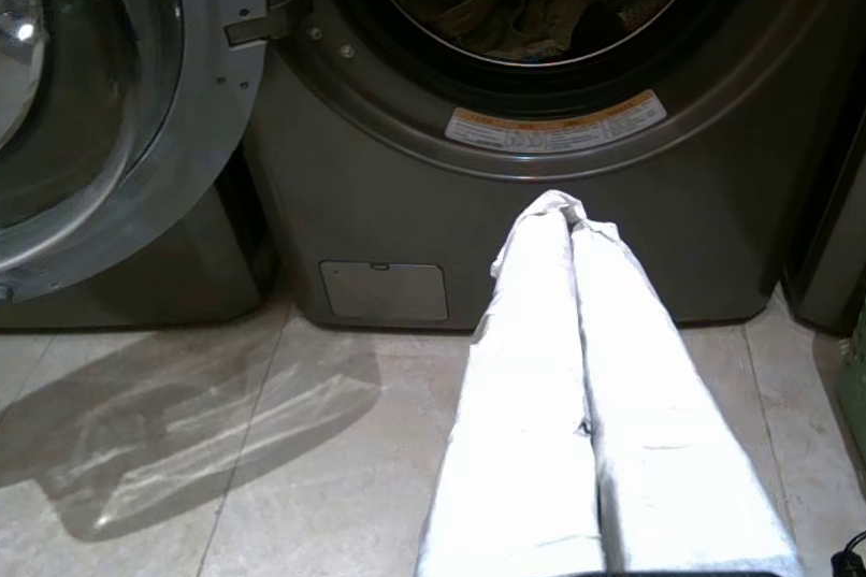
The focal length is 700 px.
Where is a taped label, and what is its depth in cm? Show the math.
Location: (525, 136)
Edges: (446, 136), (665, 115)
Apparent size = sqrt((665 - 446)^2 + (136 - 115)^2) = 220 px
Real size ≈ 24.5 cm
Distance from the camera = focal length * real size / apparent size = 700 * 24.5 / 220 = 78.0 cm
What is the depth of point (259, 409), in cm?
92.9
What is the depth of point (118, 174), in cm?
62.7
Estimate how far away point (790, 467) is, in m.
0.86
